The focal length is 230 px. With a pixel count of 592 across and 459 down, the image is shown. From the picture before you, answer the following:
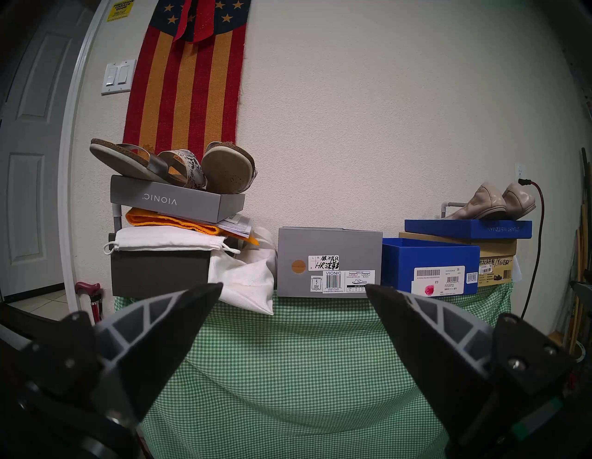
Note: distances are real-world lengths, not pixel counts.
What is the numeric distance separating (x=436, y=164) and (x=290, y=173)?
510 mm

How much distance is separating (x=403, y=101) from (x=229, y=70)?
22.32 inches

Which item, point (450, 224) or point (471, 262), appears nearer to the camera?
point (471, 262)

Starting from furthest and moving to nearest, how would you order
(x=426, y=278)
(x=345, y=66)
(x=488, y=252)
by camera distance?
(x=345, y=66), (x=488, y=252), (x=426, y=278)

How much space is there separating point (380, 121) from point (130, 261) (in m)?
0.76

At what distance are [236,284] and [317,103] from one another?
0.60 m

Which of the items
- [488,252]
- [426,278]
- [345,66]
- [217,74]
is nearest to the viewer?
[426,278]

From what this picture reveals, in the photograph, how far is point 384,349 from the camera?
425 millimetres

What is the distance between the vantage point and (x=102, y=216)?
2.062 feet

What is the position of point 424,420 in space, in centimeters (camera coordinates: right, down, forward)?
(29.5, 43.4, 41.4)

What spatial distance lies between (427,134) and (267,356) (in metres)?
0.81

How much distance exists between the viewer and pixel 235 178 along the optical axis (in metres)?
0.37

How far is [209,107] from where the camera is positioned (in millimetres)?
631

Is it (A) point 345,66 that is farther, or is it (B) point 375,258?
(A) point 345,66

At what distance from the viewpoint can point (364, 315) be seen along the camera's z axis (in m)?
0.41

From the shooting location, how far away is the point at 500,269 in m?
0.42

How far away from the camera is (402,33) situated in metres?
0.67

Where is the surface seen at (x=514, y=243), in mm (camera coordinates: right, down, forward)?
(478, 32, 410)

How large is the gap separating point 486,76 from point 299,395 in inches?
49.76

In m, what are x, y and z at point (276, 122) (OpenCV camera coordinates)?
(-0.052, -0.318, 0.664)

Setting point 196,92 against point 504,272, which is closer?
point 504,272

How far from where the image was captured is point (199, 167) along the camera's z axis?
15.86 inches

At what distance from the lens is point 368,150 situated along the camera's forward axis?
70.2 centimetres
